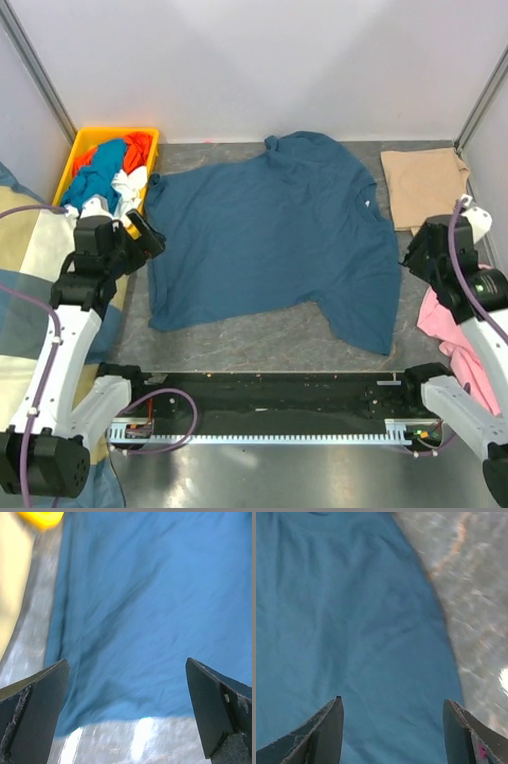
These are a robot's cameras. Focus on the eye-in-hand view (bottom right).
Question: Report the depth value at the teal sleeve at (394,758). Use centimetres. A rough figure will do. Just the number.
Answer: 35

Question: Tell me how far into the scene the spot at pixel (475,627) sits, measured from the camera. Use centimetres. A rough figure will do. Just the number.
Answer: 34

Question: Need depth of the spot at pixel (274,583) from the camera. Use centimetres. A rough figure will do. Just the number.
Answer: 41

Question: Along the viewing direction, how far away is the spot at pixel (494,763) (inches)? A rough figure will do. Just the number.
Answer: 3

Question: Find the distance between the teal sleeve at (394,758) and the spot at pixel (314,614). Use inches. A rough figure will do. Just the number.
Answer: 7

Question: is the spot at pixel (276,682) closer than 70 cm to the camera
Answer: yes

